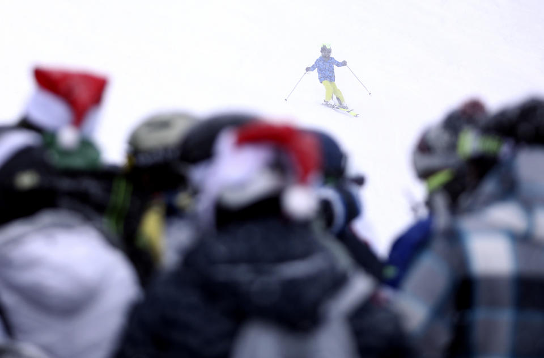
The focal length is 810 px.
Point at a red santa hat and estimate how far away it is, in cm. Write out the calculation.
Pixel: (258, 172)
Endpoints: (191, 175), (320, 166)
Size in the image = sqrt((320 - 191)^2 + (175 - 166)^2) = 129 px
Physical size ≈ 36.5 cm
Depth = focal length * physical size / size in the image = 810 * 36.5 / 129 = 229.2 cm
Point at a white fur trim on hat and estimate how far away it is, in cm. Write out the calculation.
Pixel: (57, 113)
Endpoints: (26, 105), (96, 125)
Size in the image = sqrt((96 - 26)^2 + (125 - 105)^2) = 73 px
Physical size ≈ 25.2 cm
Depth = focal length * physical size / size in the image = 810 * 25.2 / 73 = 279.6 cm
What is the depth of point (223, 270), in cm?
223.7
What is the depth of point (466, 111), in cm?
322.1
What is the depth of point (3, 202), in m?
2.641
